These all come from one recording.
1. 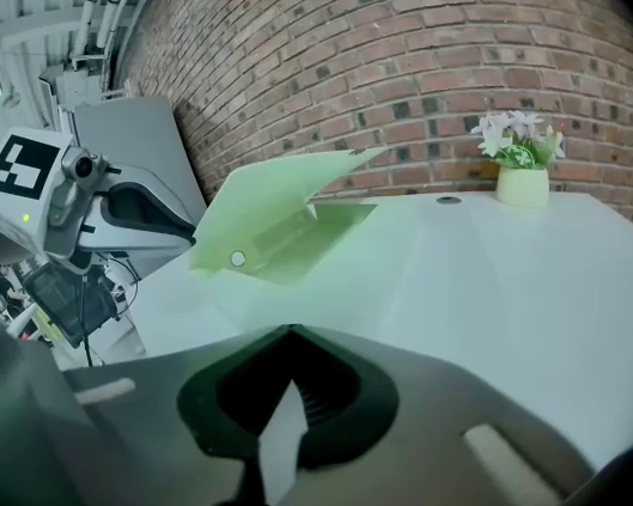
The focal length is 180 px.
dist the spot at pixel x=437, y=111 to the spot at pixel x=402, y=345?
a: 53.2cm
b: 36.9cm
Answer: a: 53.2cm
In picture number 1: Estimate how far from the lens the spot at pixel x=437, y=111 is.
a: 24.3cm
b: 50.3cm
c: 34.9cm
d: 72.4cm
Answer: c: 34.9cm
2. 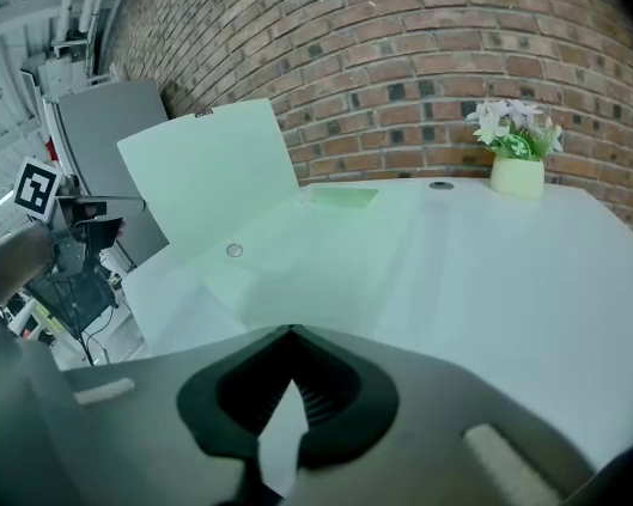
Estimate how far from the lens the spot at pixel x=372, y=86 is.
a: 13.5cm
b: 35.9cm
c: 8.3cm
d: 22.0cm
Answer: b: 35.9cm
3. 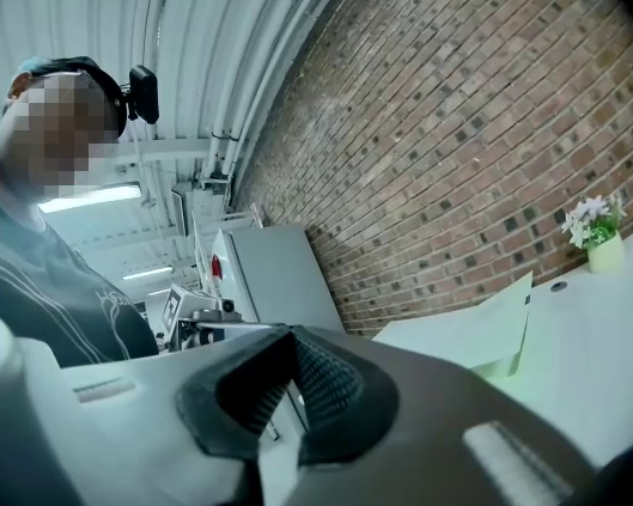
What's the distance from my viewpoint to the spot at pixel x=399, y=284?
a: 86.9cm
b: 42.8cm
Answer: a: 86.9cm
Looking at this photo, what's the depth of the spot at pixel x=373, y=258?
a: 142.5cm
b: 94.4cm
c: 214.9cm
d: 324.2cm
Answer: b: 94.4cm
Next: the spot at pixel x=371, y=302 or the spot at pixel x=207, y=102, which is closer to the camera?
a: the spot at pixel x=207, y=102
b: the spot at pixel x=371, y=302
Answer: b: the spot at pixel x=371, y=302
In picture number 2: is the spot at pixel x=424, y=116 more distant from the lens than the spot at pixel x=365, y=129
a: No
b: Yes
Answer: a: No
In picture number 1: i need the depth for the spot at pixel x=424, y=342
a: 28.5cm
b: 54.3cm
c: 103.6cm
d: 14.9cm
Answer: d: 14.9cm
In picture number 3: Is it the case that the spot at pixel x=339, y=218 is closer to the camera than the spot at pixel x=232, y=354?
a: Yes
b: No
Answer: b: No
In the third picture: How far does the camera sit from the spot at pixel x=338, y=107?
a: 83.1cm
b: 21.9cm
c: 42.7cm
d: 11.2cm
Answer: a: 83.1cm
